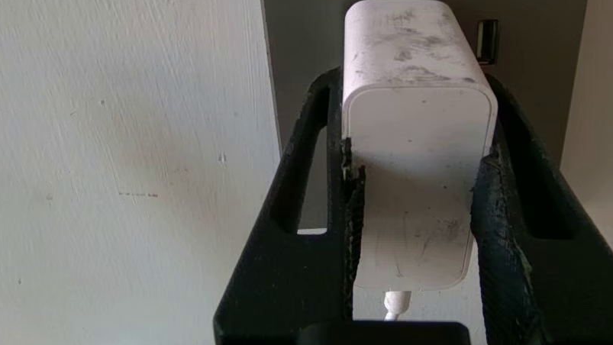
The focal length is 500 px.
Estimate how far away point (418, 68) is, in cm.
10.3
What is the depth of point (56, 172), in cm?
16.7
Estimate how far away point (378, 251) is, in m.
0.117
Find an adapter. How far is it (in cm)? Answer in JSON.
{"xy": [417, 133], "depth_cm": 10.2}
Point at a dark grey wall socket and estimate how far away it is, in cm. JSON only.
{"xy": [302, 3], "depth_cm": 13.7}
